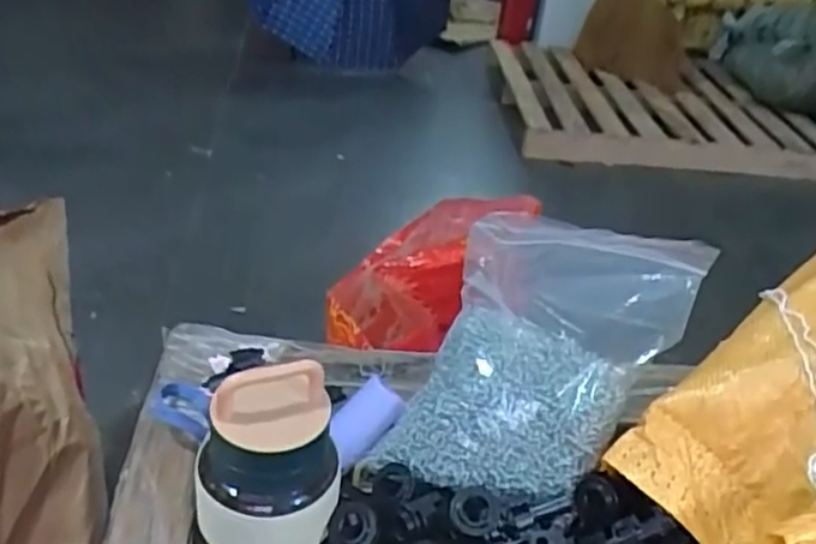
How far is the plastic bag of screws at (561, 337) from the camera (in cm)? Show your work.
Edge pixels: (360, 466), (717, 250)
Physical size ≈ 25.7 cm
Size in pixels = √((717 − 360)² + (466 − 250)²) = 417 px
Focal length ≈ 750 px
Distance = focal length × physical size ÷ size in pixels = 750 × 25.7 ÷ 417 = 46.2 cm
